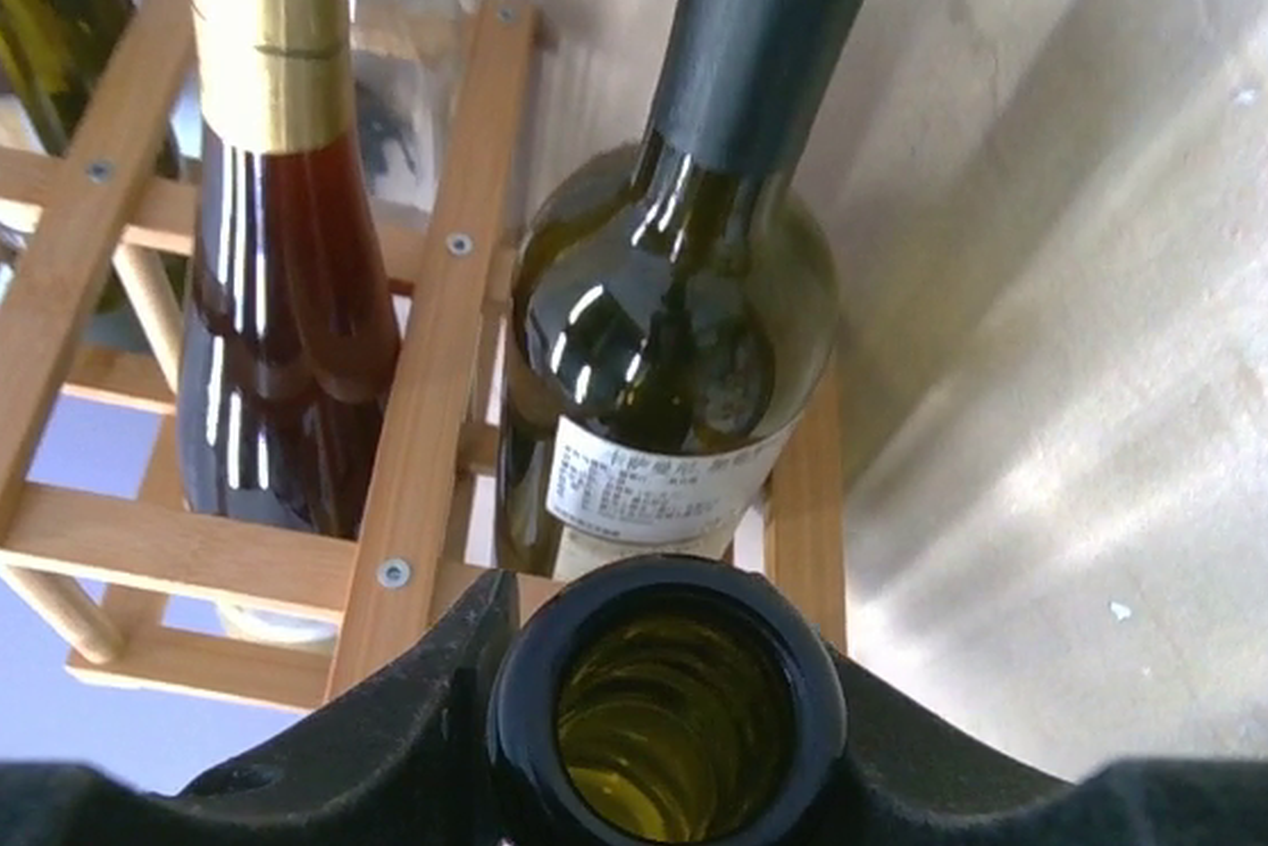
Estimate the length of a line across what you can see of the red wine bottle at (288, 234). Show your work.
True size ≈ 3.9 cm
Edge pixels: (197, 232), (377, 236)
Size in the image = √((377 − 197)² + (236 − 232)²) = 180 px
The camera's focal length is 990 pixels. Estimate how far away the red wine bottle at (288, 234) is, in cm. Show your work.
Depth = focal length × true size / size in the image = 990 × 3.9 / 180 = 21.4 cm
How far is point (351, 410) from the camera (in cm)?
26.0
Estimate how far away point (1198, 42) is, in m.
0.184
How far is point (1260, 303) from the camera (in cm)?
20.1
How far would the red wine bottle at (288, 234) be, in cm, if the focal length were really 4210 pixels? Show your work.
Depth = focal length × true size / size in the image = 4210 × 3.9 / 180 = 91.2 cm
